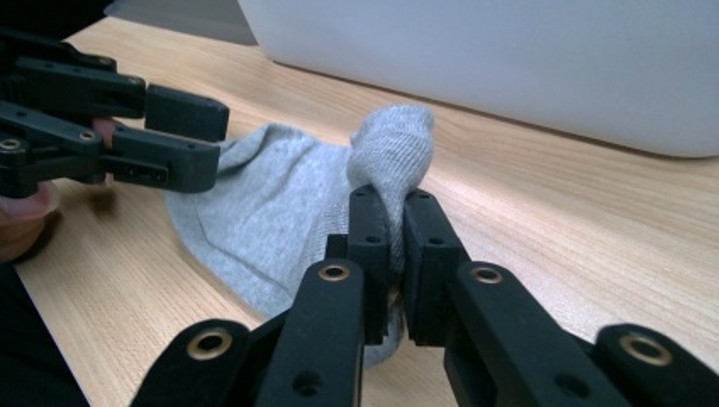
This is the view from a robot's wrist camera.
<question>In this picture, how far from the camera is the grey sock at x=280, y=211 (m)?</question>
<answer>It's roughly 0.177 m from the lens.</answer>
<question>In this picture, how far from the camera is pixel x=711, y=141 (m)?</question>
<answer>It's roughly 0.143 m from the lens.</answer>
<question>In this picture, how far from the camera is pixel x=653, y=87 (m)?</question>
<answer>It's roughly 0.137 m from the lens.</answer>
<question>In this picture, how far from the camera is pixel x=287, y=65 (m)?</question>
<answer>It's roughly 0.275 m from the lens.</answer>
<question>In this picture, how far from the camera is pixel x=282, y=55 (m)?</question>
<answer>It's roughly 0.263 m from the lens.</answer>
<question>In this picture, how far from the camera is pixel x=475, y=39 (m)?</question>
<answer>It's roughly 0.165 m from the lens.</answer>
